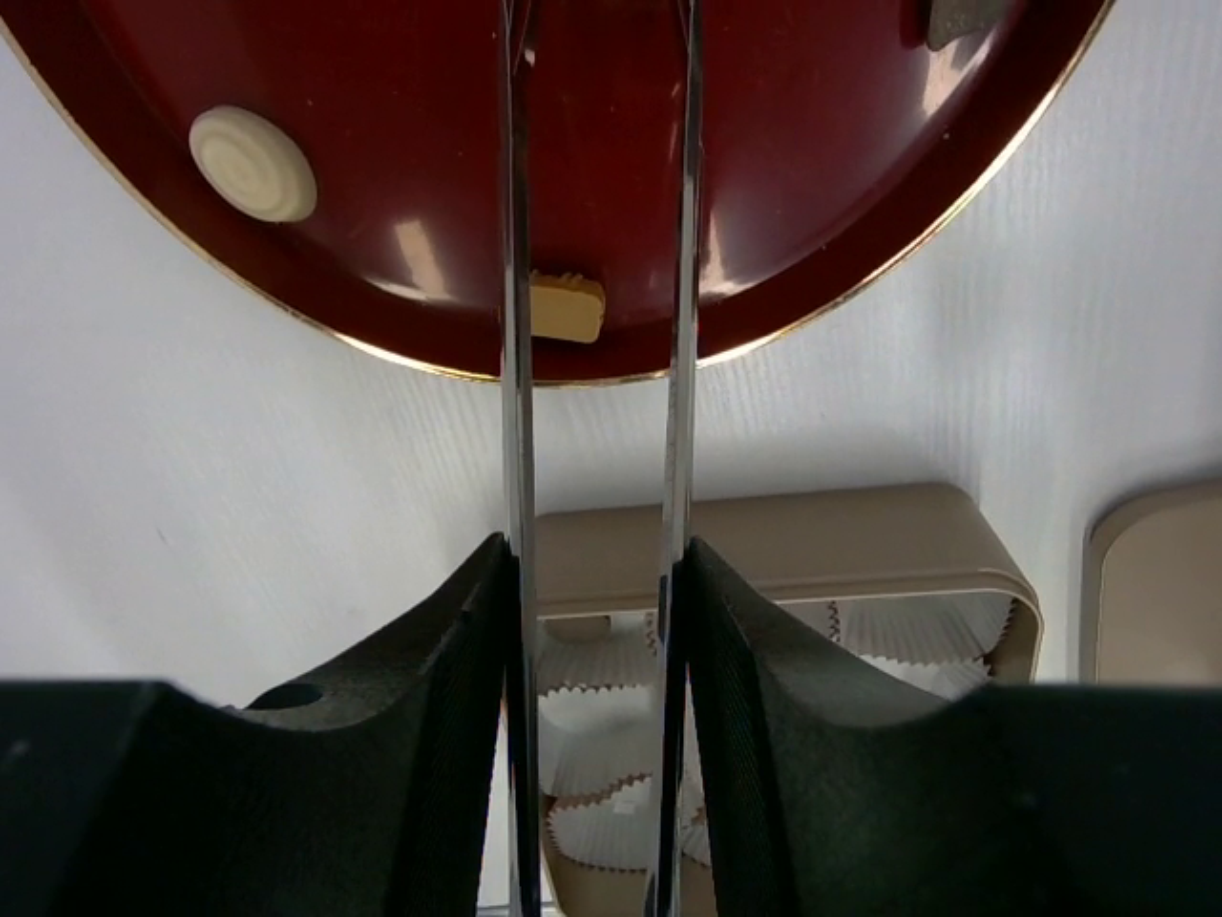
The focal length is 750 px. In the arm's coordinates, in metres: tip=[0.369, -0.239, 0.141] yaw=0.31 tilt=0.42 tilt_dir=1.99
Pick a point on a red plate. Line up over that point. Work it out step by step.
Red plate: pixel (850, 134)
Going straight down, the gripper lands at: (613, 383)
Offset right in the picture ≈ 0.068 m
Offset up in the picture ≈ 0.073 m
Picture right, in the arm's axes = (cos(yaw), sin(yaw)) = (cos(0.31), sin(0.31)) = (0.952, 0.305)
Picture up, in the arm's axes = (-sin(yaw), cos(yaw)) = (-0.305, 0.952)
Move = offset right × picture right + offset up × picture up = 0.068 × (0.952, 0.305) + 0.073 × (-0.305, 0.952) = (0.042, 0.090) m
New position = tip + move = (0.369, -0.239) + (0.042, 0.090) = (0.411, -0.149) m
Length of the move = √(0.042² + 0.090²) = 0.099 m
Lined up to begin with (within 0.02 m)? 0.099 ≥ 0.02, so no
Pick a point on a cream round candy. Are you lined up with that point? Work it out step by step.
Cream round candy: pixel (249, 157)
Going straight down, the gripper lands at: (613, 383)
Offset right in the picture ≈ -0.108 m
Offset up in the picture ≈ 0.066 m
Picture right, in the arm's axes = (cos(yaw), sin(yaw)) = (cos(0.31), sin(0.31)) = (0.952, 0.305)
Picture up, in the arm's axes = (-sin(yaw), cos(yaw)) = (-0.305, 0.952)
Move = offset right × picture right + offset up × picture up = -0.108 × (0.952, 0.305) + 0.066 × (-0.305, 0.952) = (-0.123, 0.030) m
New position = tip + move = (0.369, -0.239) + (-0.123, 0.030) = (0.246, -0.209) m
Length of the move = √((-0.123)² + 0.030²) = 0.127 m
Lined up (within 0.02 m)? 0.127 ≥ 0.02, so no
